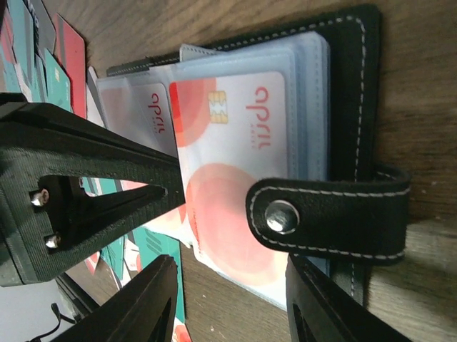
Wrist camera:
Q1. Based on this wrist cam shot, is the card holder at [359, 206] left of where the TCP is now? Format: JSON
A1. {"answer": false}

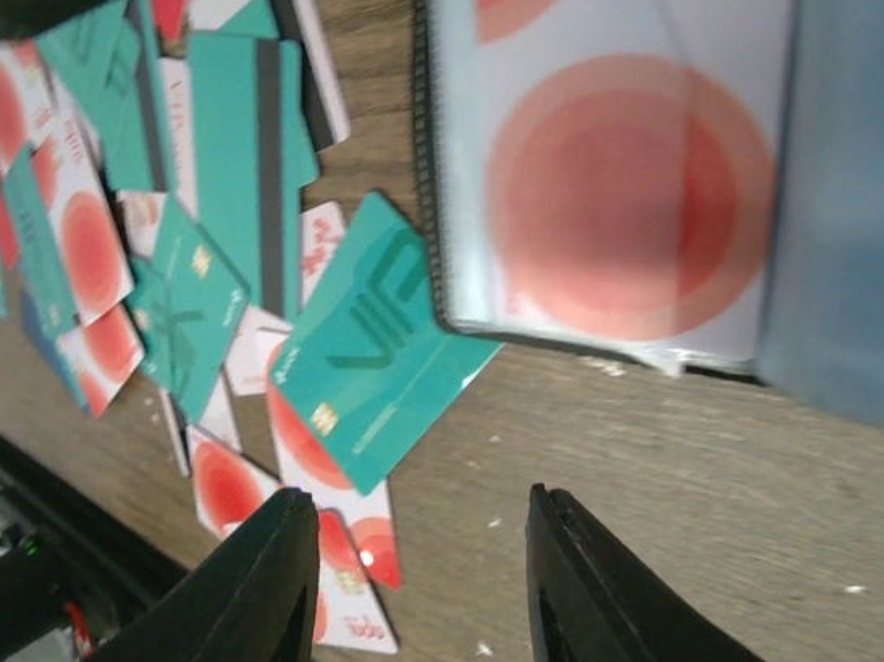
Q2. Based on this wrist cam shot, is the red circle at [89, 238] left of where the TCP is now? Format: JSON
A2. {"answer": true}

